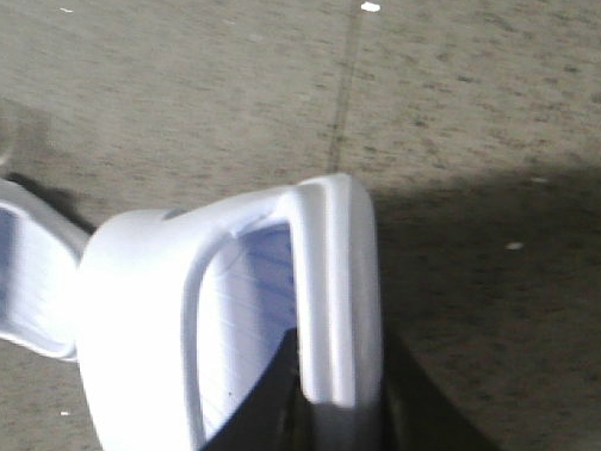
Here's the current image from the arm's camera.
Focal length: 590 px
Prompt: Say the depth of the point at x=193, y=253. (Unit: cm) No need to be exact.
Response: Around 12 cm.

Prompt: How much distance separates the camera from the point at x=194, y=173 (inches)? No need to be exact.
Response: Around 13 in.

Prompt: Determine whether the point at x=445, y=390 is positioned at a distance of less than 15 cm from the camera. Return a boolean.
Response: False

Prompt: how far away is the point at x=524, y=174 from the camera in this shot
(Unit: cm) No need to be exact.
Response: Around 21 cm.

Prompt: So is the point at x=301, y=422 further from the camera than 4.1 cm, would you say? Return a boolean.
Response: True

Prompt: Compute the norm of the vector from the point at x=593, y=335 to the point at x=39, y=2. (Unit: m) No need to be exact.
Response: Around 0.53 m.

